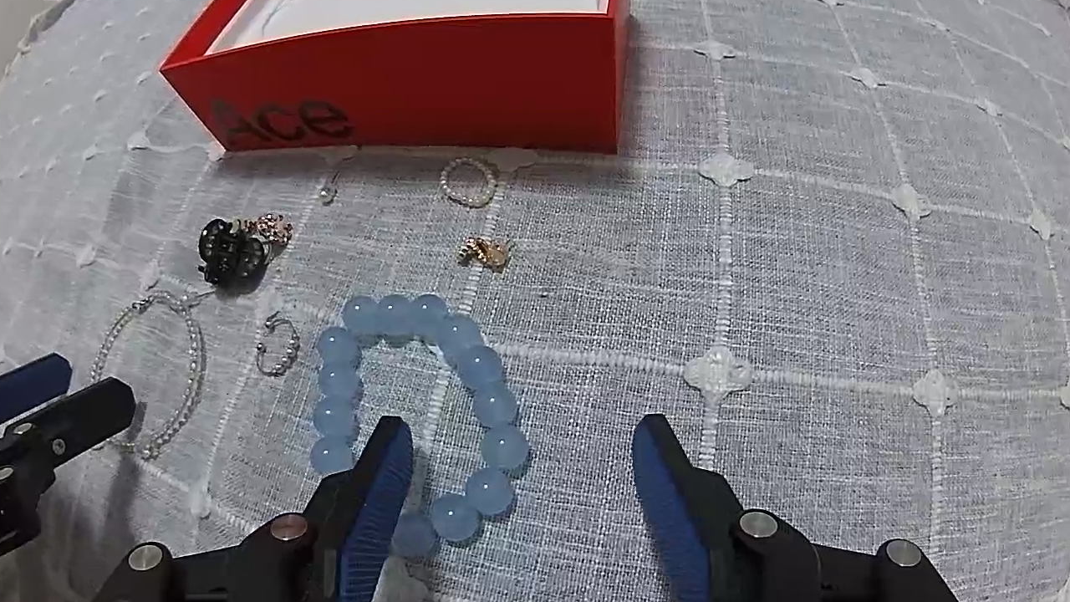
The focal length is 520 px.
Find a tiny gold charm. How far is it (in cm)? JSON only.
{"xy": [487, 252], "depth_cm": 15.3}
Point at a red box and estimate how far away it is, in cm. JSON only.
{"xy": [482, 78], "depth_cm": 14.8}
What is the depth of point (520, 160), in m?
0.173
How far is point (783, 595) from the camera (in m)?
0.057
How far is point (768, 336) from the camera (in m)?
0.131
